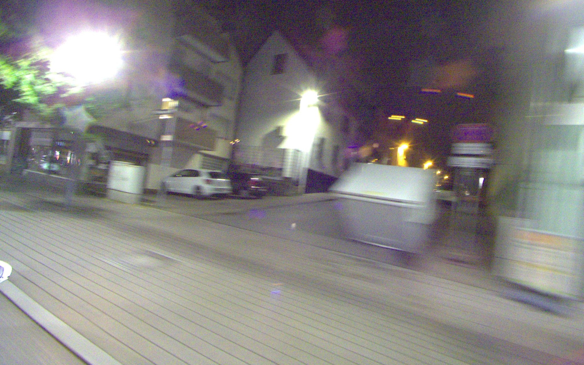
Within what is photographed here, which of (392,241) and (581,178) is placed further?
(392,241)

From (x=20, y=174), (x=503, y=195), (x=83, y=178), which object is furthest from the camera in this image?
(x=20, y=174)

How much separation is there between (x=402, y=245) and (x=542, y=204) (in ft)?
9.60

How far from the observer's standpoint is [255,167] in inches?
808

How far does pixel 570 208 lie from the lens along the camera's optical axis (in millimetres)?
5041

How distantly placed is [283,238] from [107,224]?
13.9 ft

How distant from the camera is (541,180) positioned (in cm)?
533

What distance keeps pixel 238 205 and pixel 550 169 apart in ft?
35.0

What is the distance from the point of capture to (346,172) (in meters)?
26.0

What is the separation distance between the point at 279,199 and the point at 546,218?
1291cm

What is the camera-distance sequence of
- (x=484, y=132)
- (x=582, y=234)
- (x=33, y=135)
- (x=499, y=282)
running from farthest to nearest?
(x=33, y=135) → (x=484, y=132) → (x=499, y=282) → (x=582, y=234)

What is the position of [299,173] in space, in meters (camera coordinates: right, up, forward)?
(0.41, 1.11, 20.10)

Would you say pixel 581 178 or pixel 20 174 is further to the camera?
pixel 20 174

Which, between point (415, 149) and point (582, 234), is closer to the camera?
point (582, 234)

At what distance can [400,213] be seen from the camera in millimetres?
6701

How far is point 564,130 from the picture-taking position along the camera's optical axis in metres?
5.17

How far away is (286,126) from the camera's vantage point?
20.7m

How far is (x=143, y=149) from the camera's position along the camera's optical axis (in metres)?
16.4

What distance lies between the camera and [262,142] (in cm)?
2197

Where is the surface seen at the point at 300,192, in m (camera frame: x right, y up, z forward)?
(0.50, -0.08, 19.87)

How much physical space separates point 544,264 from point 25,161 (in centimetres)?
2292

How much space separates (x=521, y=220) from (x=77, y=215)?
10.4 metres

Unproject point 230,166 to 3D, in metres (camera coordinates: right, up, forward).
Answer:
(-4.55, 1.72, 21.80)
